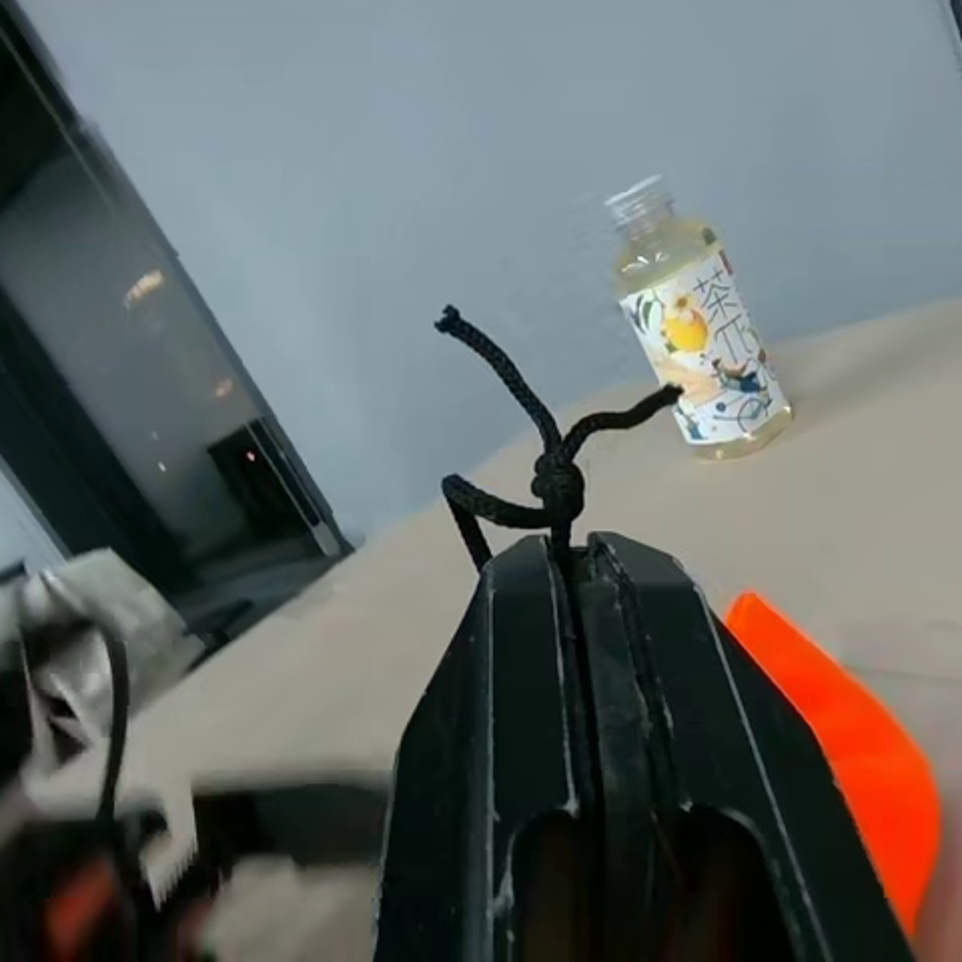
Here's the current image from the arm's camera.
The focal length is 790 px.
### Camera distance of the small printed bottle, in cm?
45.6 centimetres

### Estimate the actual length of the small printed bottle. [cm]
17.0 centimetres

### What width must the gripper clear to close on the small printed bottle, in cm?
6.2 centimetres

